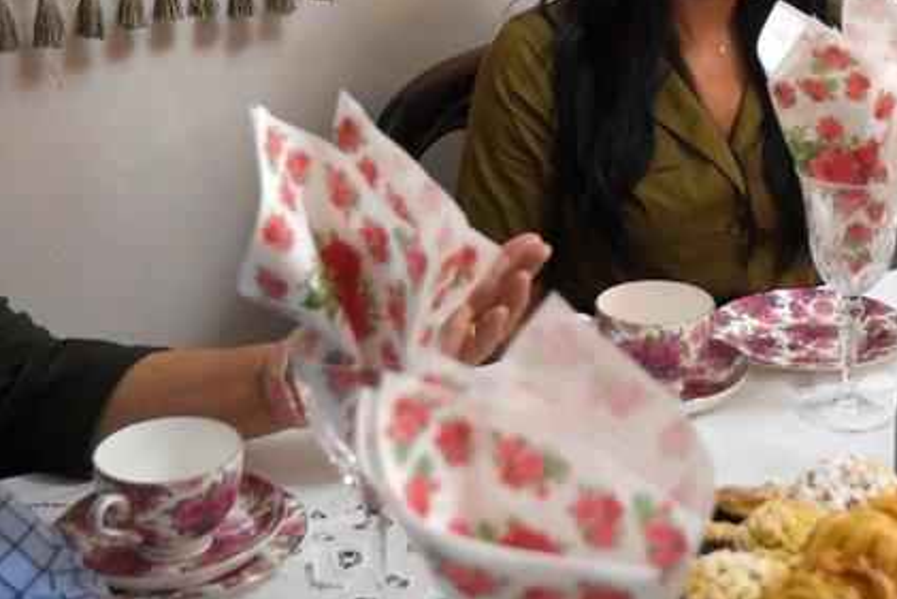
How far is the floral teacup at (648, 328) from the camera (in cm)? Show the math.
Edge pixels: (595, 311), (715, 311)
Real size ~ 10.1 cm
Size in pixels = 715 - 595 = 120 px
Focal length ~ 1700 px
Distance from the camera = focal length * real size / size in pixels = 1700 * 10.1 / 120 = 143.1 cm
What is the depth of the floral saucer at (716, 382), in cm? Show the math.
Edge pixels: (734, 346), (693, 416)
Real size ~ 6.7 cm
Size in pixels = sqrt((734 - 693)**2 + (416 - 346)**2) = 81 px
Distance from the camera = focal length * real size / size in pixels = 1700 * 6.7 / 81 = 140.6 cm
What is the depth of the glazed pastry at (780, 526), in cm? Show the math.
Edge pixels: (747, 519), (823, 519)
Real size ~ 4.8 cm
Size in pixels = 823 - 747 = 76 px
Distance from the camera = focal length * real size / size in pixels = 1700 * 4.8 / 76 = 107.4 cm
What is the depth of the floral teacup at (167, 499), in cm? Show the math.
Edge pixels: (93, 473), (244, 473)
Real size ~ 10.1 cm
Size in pixels = 244 - 93 = 151 px
Distance from the camera = focal length * real size / size in pixels = 1700 * 10.1 / 151 = 113.7 cm
